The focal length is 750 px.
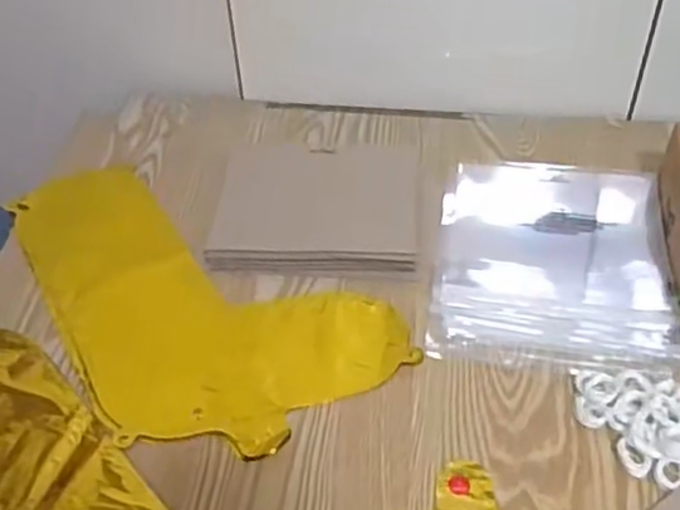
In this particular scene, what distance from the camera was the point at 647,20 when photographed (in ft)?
2.67

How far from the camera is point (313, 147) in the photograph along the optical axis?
83.2 centimetres

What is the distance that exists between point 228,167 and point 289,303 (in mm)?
205

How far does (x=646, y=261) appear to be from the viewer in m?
0.69

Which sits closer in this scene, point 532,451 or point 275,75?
point 532,451

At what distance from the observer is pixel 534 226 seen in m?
0.73

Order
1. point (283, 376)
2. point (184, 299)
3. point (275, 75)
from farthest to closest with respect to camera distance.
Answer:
point (275, 75) > point (184, 299) > point (283, 376)

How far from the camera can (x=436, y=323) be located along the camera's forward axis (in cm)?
64.0

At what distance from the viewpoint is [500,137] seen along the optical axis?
0.86m

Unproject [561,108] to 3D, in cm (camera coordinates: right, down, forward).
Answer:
(26.3, -17.4, 89.1)

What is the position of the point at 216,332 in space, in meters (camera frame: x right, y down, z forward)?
(-0.104, 0.066, 0.639)

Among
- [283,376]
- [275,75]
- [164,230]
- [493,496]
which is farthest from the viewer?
[275,75]

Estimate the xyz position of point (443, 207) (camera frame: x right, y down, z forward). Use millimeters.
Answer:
(102, -47, 742)

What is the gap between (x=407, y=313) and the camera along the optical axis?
0.65 meters

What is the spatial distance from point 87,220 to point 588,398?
0.50 metres

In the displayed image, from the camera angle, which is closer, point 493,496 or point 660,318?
point 493,496

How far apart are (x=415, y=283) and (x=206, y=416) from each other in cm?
21.9

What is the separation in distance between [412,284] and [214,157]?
28.1 cm

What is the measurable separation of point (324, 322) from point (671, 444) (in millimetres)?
285

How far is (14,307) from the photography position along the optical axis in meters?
0.67

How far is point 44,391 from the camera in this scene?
59.8 cm

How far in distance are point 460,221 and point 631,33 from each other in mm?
311

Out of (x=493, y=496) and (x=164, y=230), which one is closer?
(x=493, y=496)
